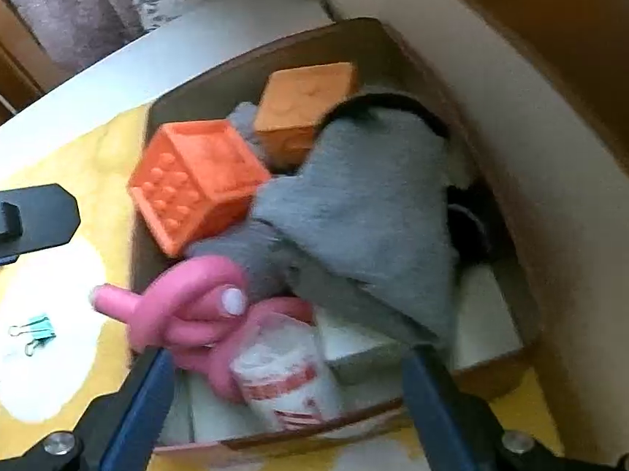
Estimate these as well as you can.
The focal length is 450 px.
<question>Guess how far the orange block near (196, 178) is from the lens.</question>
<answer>Approximately 213 mm.</answer>
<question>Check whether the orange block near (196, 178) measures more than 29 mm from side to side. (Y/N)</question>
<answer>Y</answer>
